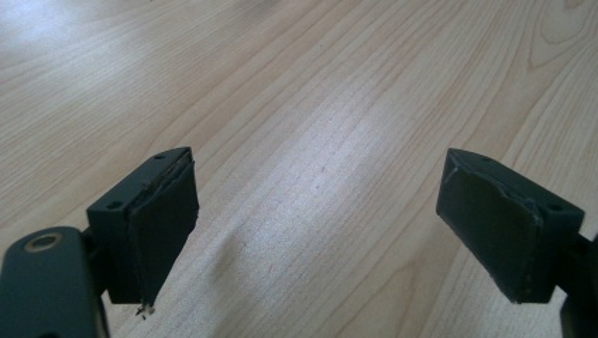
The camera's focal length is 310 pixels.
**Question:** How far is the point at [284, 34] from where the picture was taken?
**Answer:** 18.8 cm or so.

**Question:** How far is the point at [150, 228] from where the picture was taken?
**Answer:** 7.2 cm or so.

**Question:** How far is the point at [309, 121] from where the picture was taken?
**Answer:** 15.7 cm or so.

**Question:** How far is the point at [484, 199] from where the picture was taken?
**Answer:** 8.0 cm or so.

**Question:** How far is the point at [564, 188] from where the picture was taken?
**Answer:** 13.9 cm or so.

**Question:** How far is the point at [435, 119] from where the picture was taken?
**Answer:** 15.8 cm or so.

